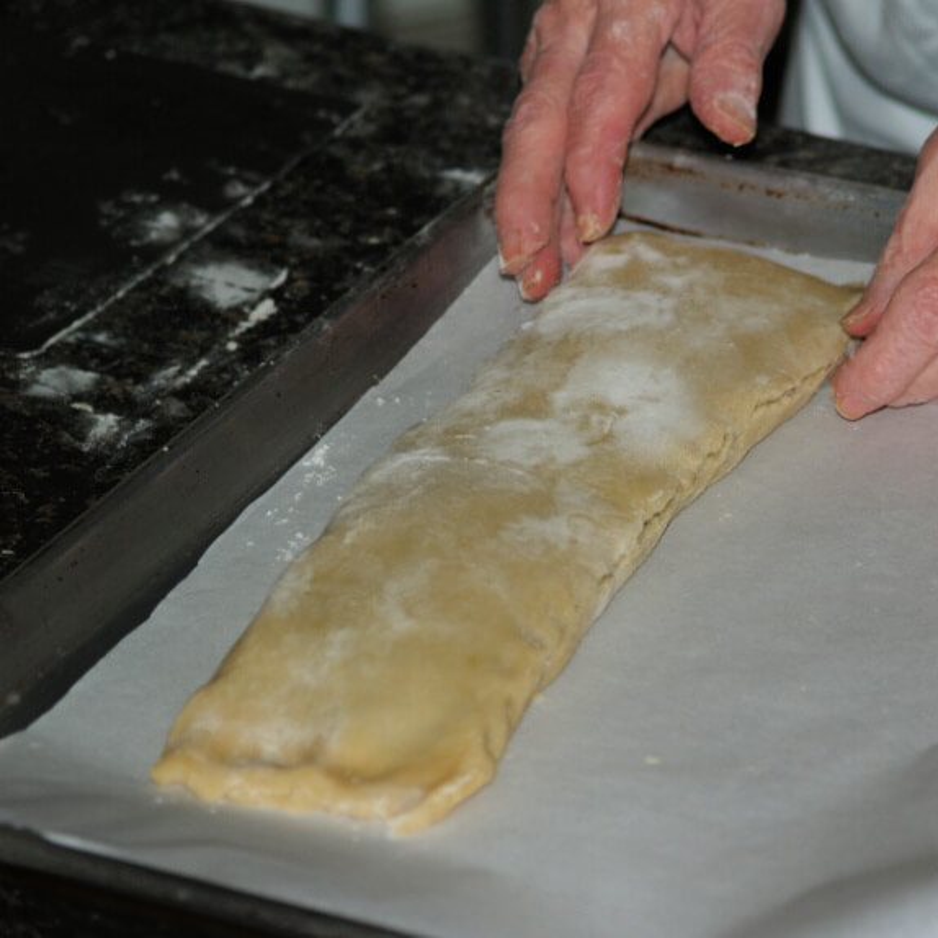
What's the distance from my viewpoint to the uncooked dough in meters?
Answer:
0.759 m
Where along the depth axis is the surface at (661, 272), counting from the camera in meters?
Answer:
0.883 m
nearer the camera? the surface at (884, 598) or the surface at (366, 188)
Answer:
the surface at (884, 598)
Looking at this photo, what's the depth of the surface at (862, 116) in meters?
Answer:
1.115 m
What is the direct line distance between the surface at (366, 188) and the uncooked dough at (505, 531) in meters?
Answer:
0.293 m
